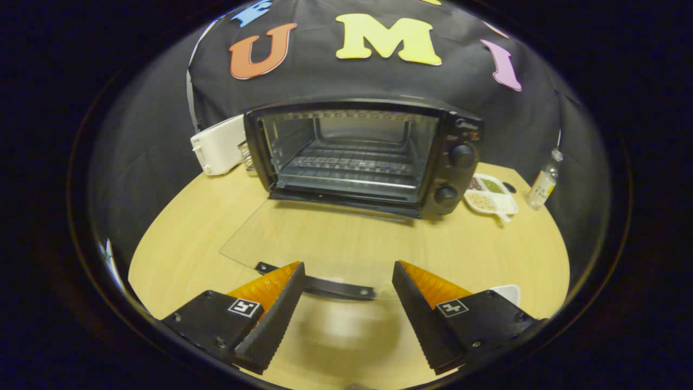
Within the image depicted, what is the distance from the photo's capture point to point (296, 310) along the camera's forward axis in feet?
0.515

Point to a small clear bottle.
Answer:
(543, 184)

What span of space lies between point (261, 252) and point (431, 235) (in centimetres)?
27.0

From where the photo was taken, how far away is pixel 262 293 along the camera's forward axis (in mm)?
85

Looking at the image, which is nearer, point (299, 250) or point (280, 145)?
point (299, 250)

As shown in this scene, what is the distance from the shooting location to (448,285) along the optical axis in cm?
9.1

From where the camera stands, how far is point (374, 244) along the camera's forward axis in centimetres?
24.9

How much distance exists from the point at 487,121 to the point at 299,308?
80.1cm

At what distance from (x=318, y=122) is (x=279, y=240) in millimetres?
350

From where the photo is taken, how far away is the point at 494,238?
0.232m

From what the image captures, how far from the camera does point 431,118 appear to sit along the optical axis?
17.6 cm

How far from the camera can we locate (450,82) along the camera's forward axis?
384mm

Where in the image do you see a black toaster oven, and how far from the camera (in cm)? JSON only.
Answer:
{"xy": [368, 154], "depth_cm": 40.5}

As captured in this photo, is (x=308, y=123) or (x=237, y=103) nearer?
(x=308, y=123)

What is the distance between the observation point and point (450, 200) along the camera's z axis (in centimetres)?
23.6

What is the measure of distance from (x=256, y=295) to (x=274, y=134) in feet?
0.939

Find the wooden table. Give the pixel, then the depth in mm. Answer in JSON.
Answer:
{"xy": [476, 254], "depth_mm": 211}

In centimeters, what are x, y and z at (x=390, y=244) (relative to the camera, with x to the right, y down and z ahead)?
(5.8, 8.0, 24.7)

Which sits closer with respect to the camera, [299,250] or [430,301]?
[430,301]

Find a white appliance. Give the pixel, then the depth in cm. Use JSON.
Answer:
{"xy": [218, 145], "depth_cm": 37.2}

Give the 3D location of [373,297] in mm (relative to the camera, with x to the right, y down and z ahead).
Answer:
(26, 135, 173)

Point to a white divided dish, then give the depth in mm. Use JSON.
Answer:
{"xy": [490, 197], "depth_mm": 294}
